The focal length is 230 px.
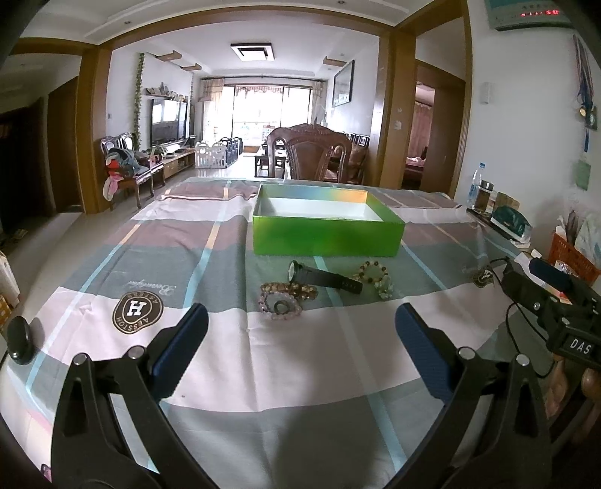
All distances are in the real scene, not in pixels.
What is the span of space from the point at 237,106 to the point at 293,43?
8.486 ft

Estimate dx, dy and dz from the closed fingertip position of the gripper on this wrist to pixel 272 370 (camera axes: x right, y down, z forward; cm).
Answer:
(-2.8, 9.8, 7.4)

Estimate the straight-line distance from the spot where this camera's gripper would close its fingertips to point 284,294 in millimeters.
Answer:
184

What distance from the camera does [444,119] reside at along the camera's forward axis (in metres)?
2.57

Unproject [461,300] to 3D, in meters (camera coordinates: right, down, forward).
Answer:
(0.276, 0.106, 0.317)

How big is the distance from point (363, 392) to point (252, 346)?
4.98 inches

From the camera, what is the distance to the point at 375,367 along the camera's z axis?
214 millimetres

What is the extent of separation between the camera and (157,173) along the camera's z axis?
3.15 metres

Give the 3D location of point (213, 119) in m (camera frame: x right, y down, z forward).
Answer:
(-2.226, -3.027, 5.035)

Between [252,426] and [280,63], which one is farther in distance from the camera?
[280,63]

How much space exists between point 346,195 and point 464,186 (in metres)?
1.03

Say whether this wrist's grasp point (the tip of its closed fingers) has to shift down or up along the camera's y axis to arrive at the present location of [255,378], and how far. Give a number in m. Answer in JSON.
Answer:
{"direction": "down", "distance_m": 0.102}

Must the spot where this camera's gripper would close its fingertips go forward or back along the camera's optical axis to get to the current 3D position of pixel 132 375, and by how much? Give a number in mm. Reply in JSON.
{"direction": "back", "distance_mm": 82}

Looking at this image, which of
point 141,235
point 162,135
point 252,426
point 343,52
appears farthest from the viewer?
point 162,135

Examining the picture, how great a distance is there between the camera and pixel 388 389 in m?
0.19

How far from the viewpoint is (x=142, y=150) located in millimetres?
3103

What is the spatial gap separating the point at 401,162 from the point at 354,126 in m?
1.38

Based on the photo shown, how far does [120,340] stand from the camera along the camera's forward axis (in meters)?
0.19

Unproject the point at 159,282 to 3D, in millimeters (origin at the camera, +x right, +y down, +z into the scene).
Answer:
(-213, 66, 297)

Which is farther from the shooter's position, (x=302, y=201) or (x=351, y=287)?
(x=302, y=201)

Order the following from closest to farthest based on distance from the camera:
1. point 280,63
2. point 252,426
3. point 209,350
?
point 252,426 < point 209,350 < point 280,63

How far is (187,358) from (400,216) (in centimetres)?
65.8

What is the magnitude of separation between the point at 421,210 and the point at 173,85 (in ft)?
16.98

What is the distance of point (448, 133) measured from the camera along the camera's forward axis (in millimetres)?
2555

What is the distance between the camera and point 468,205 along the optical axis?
36.23 inches

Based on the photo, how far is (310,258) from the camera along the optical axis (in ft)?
1.32
